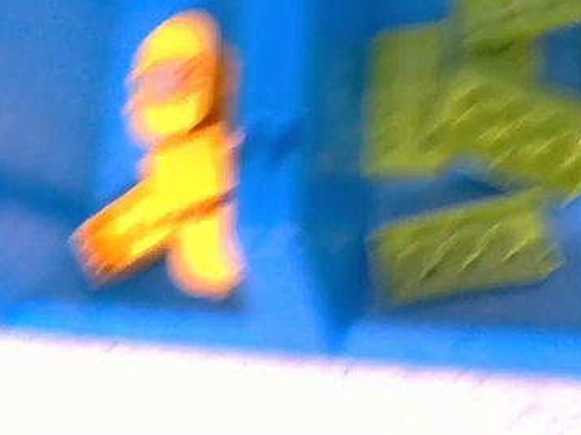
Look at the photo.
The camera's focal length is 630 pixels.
(1) Does the surface at [213, 432] appear closer to the camera than the surface at [334, 105] in this picture?
Solution: No.
(2) how far between the surface at [42, 186] and the surface at [570, 393]
Give it in cm.
Solution: 25.2
(3) The surface at [525, 158] — depth in cm?
Solution: 25.7
(4) From where this photo was taken, how far away is the surface at [570, 393] in cm?
Solution: 25.7
(5) What's the z-distance of the surface at [504, 392] from the camera in cm?
Solution: 26.4
(6) How far away from the viewer does the surface at [42, 186] sit in cm?
Solution: 30.1
